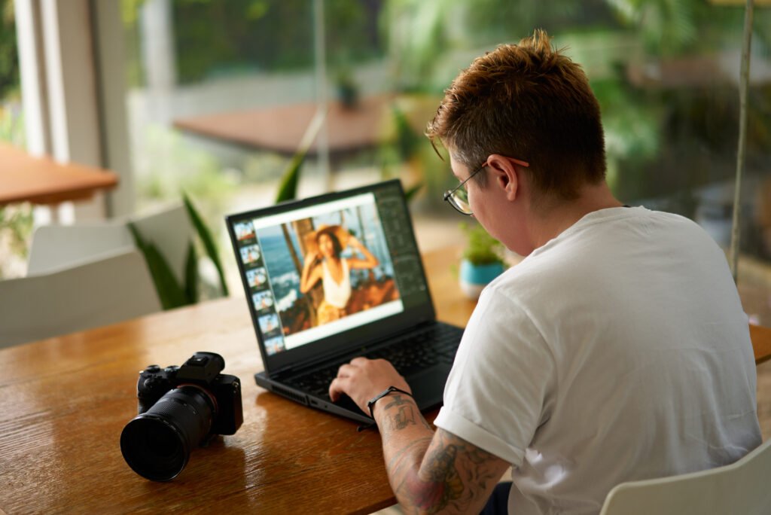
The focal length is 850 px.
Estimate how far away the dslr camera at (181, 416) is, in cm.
129.2
